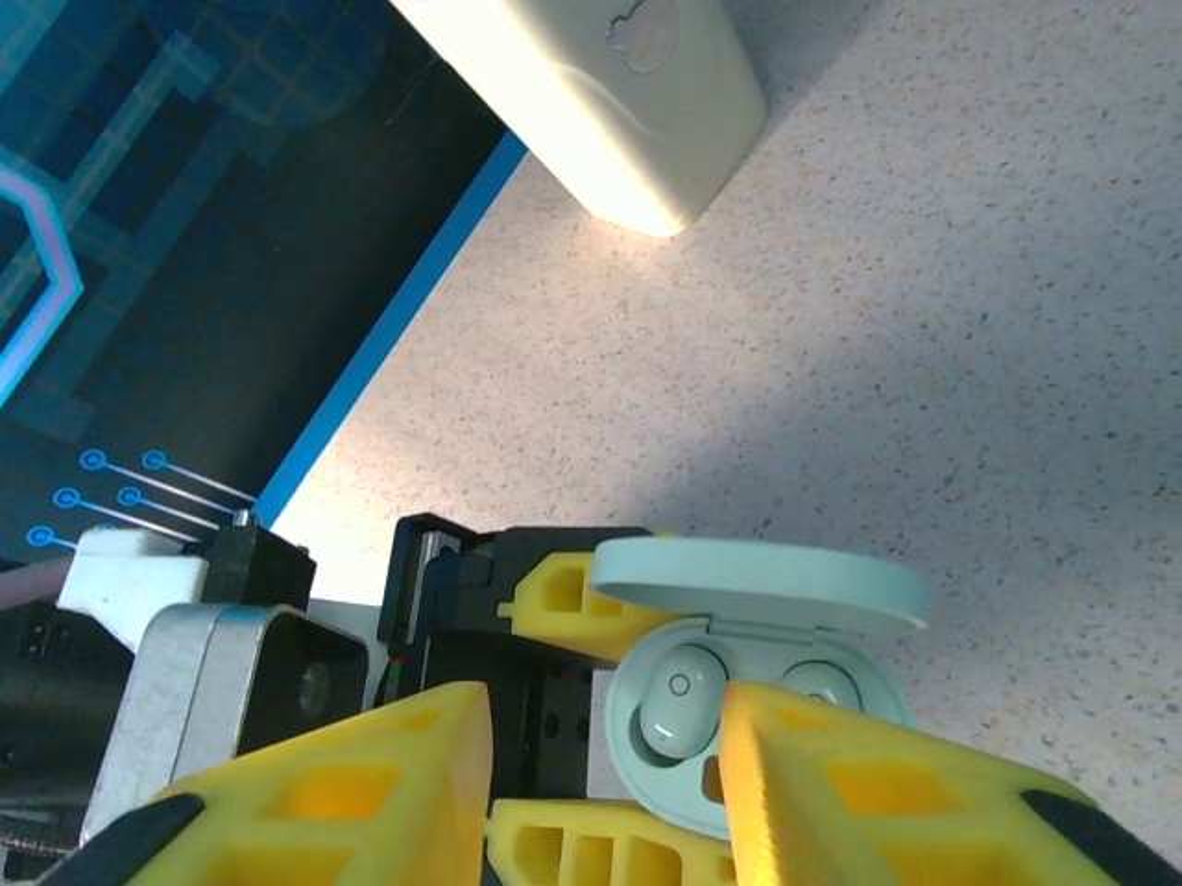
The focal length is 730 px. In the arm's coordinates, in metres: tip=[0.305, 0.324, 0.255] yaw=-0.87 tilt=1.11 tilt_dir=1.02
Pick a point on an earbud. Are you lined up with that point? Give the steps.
Earbud: at (684, 696)
Spot straight below the gripper: (957, 831)
Offset right in the picture ≈ -0.012 m
Offset up in the picture ≈ 0.013 m
Picture right, in the arm's axes = (cos(yaw), sin(yaw)) = (cos(-0.87), sin(-0.87)) = (0.645, -0.764)
Picture up, in the arm's axes = (-sin(yaw), cos(yaw)) = (0.764, 0.645)
Move = offset right × picture right + offset up × picture up = -0.012 × (0.645, -0.764) + 0.013 × (0.764, 0.645) = (0.002, 0.018) m
Target = tip + move = (0.305, 0.324) + (0.002, 0.018) = (0.307, 0.342) m
Length of the move = √(0.002² + 0.018²) = 0.018 m
Lined up (within 0.02 m)? 0.018 < 0.02, so yes
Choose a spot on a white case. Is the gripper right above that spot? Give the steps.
White case: at (638, 102)
Spot straight below the gripper: (957, 831)
Offset right in the picture ≈ -0.059 m
Offset up in the picture ≈ 0.364 m
Picture right, in the arm's axes = (cos(yaw), sin(yaw)) = (cos(-0.87), sin(-0.87)) = (0.645, -0.764)
Picture up, in the arm's axes = (-sin(yaw), cos(yaw)) = (0.764, 0.645)
Move = offset right × picture right + offset up × picture up = -0.059 × (0.645, -0.764) + 0.364 × (0.764, 0.645) = (0.240, 0.280) m
Target = tip + move = (0.305, 0.324) + (0.240, 0.280) = (0.545, 0.604) m
Length of the move = √(0.240² + 0.280²) = 0.369 m
Lined up (within 0.02 m)? 0.369 ≥ 0.02, so no
